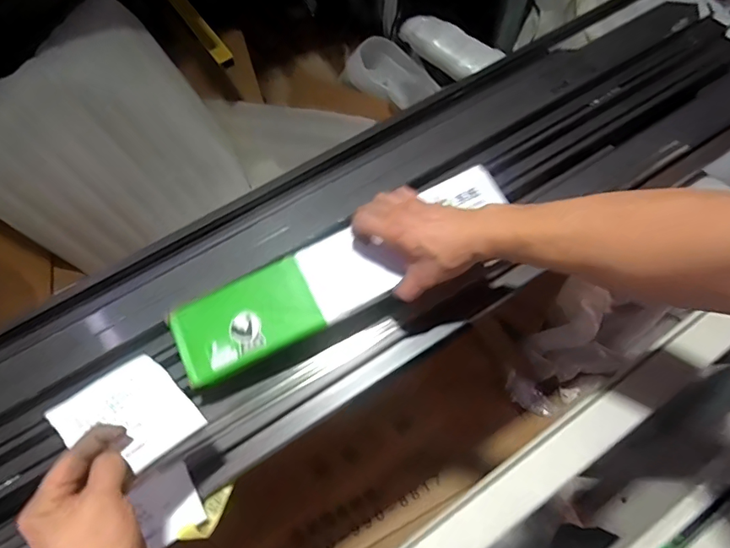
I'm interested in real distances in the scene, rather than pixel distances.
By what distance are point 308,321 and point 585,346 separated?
108.7 cm

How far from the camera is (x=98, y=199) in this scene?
4.012 feet

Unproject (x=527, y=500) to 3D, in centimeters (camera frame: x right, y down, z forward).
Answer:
(17.2, 24.1, 51.3)

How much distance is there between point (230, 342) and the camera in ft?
1.733

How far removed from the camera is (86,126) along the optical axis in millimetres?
1135

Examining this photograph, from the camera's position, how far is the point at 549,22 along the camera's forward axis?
1543 millimetres

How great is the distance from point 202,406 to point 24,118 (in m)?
0.950

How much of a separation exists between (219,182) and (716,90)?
3.630 ft

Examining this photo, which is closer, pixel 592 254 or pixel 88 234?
pixel 592 254

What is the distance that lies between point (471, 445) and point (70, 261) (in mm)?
1205

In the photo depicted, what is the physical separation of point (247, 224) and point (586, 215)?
21.16 inches

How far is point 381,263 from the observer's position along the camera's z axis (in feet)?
1.810

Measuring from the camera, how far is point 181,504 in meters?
0.508

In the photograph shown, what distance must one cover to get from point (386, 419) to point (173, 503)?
858mm

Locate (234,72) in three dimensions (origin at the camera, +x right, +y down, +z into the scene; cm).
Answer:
(-38.8, -59.8, 136.8)

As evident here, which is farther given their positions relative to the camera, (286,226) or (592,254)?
(286,226)

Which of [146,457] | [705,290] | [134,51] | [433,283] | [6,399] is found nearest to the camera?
[705,290]

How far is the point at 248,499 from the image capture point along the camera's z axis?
45.49 inches

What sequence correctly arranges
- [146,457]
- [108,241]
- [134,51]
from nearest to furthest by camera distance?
[146,457] < [134,51] < [108,241]

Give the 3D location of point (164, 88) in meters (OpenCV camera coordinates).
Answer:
(-0.524, -0.486, 1.202)

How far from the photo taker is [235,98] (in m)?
1.378

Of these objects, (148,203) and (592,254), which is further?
(148,203)

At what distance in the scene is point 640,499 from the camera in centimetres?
130.2
